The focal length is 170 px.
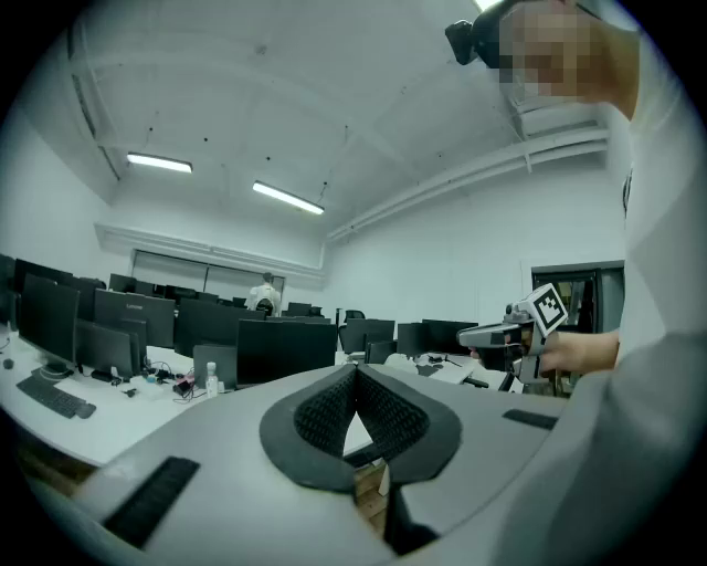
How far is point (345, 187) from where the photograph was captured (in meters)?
2.831

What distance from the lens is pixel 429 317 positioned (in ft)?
6.815

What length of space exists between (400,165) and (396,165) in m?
0.101

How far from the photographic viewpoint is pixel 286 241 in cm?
375.9

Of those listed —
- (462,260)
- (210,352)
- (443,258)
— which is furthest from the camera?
(443,258)

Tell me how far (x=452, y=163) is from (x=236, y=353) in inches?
123.17

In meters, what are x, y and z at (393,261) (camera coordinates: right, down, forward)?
(0.633, -0.342, 2.685)

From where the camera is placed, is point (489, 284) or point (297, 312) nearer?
point (489, 284)

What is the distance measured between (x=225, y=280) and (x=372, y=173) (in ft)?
11.930

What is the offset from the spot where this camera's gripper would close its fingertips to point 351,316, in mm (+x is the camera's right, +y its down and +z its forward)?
(-56, 419, 2131)

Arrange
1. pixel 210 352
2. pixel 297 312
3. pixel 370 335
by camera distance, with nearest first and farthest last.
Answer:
1. pixel 210 352
2. pixel 370 335
3. pixel 297 312

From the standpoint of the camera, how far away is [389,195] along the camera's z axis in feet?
9.557

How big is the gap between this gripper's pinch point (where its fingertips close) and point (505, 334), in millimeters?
257

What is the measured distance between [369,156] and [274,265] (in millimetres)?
2935

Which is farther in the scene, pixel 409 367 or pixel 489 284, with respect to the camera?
pixel 489 284

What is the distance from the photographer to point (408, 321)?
2306 mm

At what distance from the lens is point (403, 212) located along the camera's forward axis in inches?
106.13

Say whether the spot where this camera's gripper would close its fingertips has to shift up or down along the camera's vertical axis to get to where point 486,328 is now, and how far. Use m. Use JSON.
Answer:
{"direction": "down", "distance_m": 0.031}

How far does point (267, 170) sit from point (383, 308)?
312.7 centimetres

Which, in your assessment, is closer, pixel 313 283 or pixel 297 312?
pixel 297 312

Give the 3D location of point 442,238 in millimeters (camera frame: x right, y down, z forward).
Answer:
(1200, -607, 2105)

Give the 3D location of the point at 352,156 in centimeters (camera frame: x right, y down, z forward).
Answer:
(-3.6, -188.2, 214.2)

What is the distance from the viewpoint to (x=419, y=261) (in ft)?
7.665

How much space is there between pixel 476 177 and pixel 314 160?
90.45 inches

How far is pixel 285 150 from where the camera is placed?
2.032 meters

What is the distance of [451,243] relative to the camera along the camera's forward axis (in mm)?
1992

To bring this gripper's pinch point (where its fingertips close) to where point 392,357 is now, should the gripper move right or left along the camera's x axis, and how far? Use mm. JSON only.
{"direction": "right", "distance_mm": 282}
